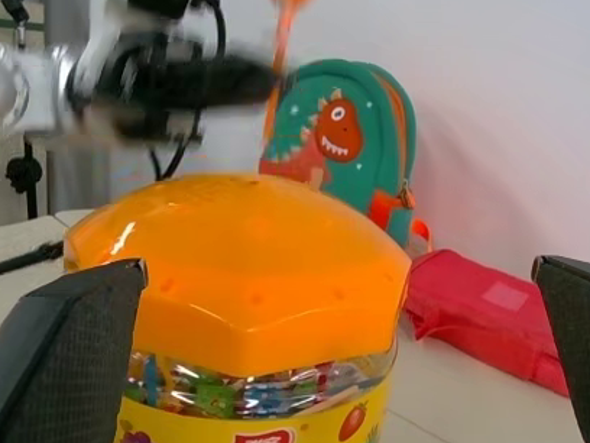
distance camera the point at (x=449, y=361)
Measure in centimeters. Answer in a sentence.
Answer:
The depth of the point at (x=449, y=361) is 52.2cm.
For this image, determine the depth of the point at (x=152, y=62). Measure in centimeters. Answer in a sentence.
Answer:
Seen from the camera, the point at (x=152, y=62) lies at a depth of 30.8cm.
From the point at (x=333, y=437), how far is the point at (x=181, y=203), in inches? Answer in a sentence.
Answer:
Measured in 3D, the distance from the point at (x=333, y=437) to the point at (x=181, y=203) is 4.0in.
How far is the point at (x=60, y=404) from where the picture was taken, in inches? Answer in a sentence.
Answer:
Looking through the camera, the point at (x=60, y=404) is about 2.7in away.
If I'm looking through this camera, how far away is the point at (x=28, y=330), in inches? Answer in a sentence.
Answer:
The distance from the camera to the point at (x=28, y=330) is 2.7in.
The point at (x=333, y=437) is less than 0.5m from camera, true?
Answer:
Yes
